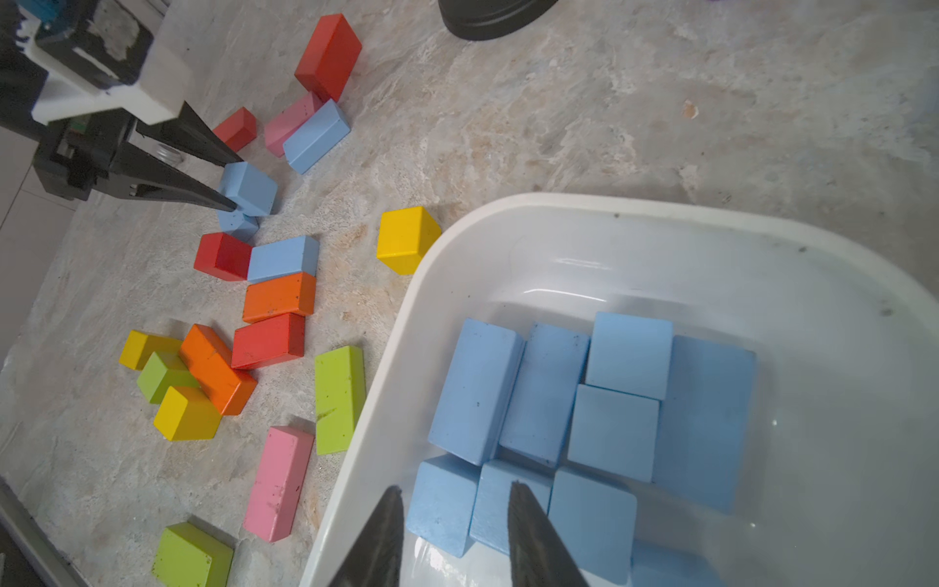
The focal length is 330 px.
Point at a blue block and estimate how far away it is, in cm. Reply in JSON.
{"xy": [487, 355], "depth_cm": 16.2}
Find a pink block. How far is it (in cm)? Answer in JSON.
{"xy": [285, 457], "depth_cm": 21.9}
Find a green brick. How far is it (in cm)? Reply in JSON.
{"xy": [340, 368], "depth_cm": 21.9}
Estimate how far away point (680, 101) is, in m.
0.19
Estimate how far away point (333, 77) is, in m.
0.31
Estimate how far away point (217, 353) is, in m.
0.27
